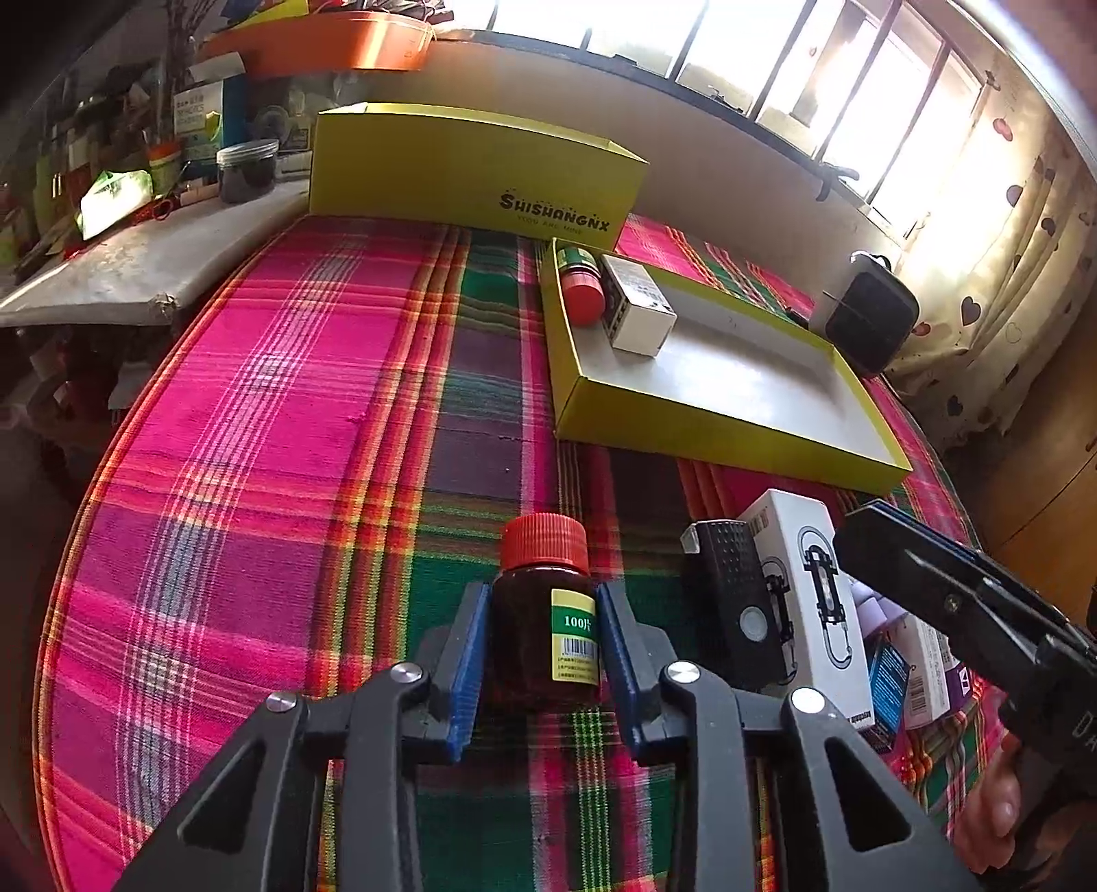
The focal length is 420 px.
narrower than 1.3 cm, the brown pill bottle?
(a) No
(b) Yes
-> a
Depth-wise, which is further back, the brown pill bottle or the plaid cloth?
(a) the brown pill bottle
(b) the plaid cloth
-> b
From this vantage point, how far off is the taller yellow box?
(a) 23.7 cm
(b) 42.2 cm
(c) 75.3 cm
(d) 134.1 cm
-> a
